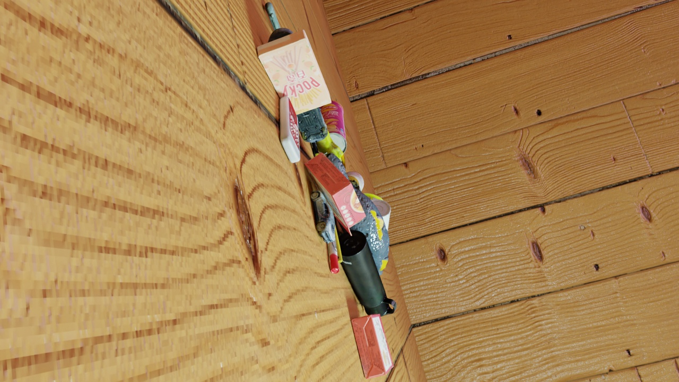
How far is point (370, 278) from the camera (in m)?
1.02
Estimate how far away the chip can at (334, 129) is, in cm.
124.3
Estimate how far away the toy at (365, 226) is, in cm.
109.4
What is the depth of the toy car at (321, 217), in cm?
88.8
